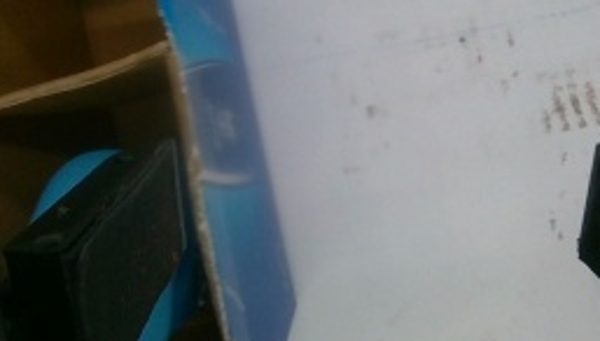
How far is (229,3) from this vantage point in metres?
0.319

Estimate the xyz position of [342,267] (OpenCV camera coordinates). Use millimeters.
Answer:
(29, 65, 346)

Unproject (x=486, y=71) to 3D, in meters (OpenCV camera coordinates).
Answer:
(0.124, -0.066, 0.324)

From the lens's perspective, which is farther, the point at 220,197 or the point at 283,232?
the point at 283,232

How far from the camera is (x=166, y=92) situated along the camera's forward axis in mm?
334

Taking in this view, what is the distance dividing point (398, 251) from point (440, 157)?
0.225 feet

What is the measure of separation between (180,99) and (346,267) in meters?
0.206

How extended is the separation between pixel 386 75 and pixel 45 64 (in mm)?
201

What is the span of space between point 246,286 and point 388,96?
0.169m

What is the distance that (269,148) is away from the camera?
13.37 inches

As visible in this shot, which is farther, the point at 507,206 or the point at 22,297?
the point at 507,206

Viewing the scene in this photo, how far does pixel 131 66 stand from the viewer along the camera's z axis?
0.176 meters

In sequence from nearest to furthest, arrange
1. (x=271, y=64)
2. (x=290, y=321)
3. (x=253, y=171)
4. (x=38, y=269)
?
(x=38, y=269) < (x=253, y=171) < (x=290, y=321) < (x=271, y=64)

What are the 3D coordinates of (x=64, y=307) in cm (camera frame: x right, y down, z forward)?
(-3.0, 1.7, 6.7)

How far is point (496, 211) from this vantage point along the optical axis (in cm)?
33.5

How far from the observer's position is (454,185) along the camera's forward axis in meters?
0.335

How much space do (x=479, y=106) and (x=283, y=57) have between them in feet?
0.439

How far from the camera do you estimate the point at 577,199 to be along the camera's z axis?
0.331 m

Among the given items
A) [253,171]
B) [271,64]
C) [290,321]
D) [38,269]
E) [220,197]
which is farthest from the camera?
[271,64]

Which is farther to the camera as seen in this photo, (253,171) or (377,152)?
(377,152)

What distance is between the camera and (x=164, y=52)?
0.571ft

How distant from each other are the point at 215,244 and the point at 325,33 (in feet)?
0.630

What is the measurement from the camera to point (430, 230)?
339 millimetres
